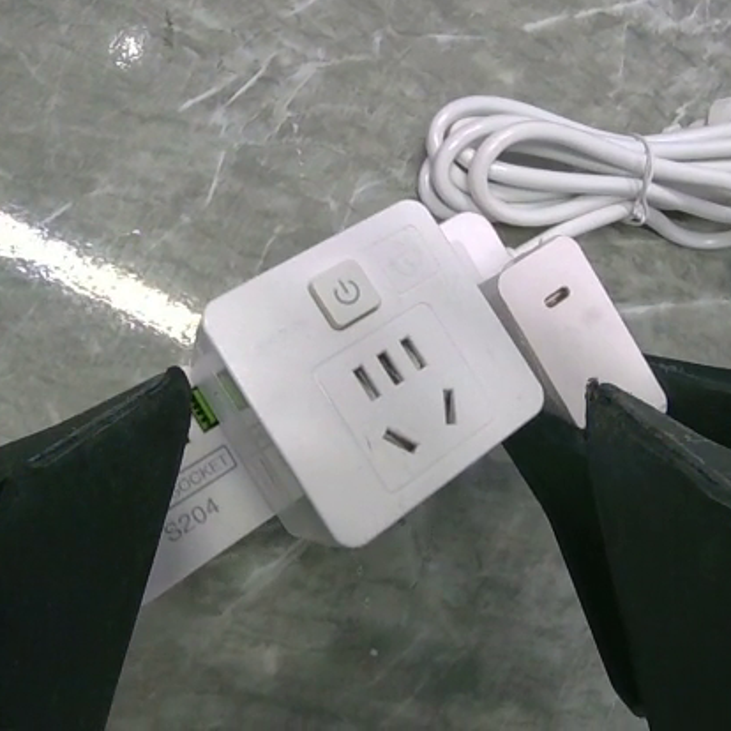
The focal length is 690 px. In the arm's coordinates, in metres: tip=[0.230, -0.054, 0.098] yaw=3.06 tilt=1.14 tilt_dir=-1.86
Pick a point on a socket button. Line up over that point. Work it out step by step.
Socket button: at (341, 290)
Spot straight below the gripper: (385, 393)
Gap right in the picture ≈ -0.011 m
Gap up in the picture ≈ 0.021 m
Picture right, in the arm's axes = (cos(yaw), sin(yaw)) = (cos(3.06), sin(3.06)) = (-0.997, 0.082)
Picture up, in the arm's axes = (-sin(yaw), cos(yaw)) = (-0.082, -0.997)
Move = gap right * picture right + gap up * picture up = -0.011 * (-0.997, 0.082) + 0.021 * (-0.082, -0.997) = (0.009, -0.022) m
Goal = tip + move = (0.230, -0.054) + (0.009, -0.022) = (0.239, -0.076) m
Distance to move = sqrt(0.009^2 + (-0.022)^2) = 0.024 m
Already lined up (within 0.02 m)? 0.024 >= 0.02, so no
